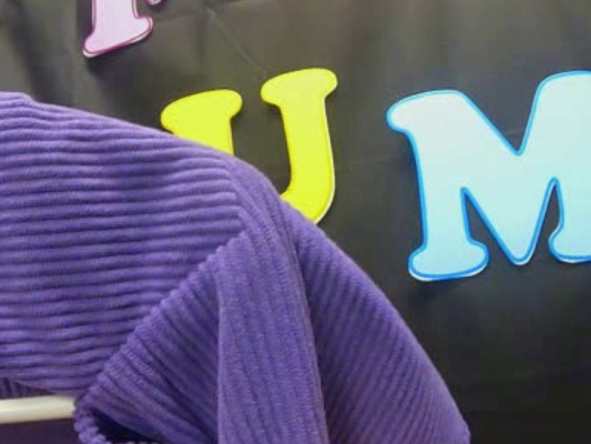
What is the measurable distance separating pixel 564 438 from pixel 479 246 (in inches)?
15.09

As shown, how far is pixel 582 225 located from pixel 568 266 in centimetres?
7.2

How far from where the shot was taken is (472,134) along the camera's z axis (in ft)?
2.263

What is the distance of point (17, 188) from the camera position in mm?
102

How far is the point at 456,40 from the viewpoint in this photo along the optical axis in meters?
0.704

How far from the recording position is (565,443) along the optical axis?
0.625 meters

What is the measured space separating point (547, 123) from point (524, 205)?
0.143 m

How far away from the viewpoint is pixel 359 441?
0.123 metres

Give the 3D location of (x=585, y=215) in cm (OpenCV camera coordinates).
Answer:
(43.0, -1.4, 63.8)

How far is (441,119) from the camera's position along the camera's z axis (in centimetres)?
70.3

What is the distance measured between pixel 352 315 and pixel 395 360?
2.0 cm

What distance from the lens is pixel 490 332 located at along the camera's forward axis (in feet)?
2.181

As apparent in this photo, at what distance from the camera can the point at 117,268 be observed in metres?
0.109

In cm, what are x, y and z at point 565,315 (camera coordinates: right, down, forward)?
(39.9, 15.0, 63.4)

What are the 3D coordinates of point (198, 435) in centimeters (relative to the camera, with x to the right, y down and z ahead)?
(-2.1, 5.6, 10.2)

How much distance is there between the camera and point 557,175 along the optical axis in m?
0.652
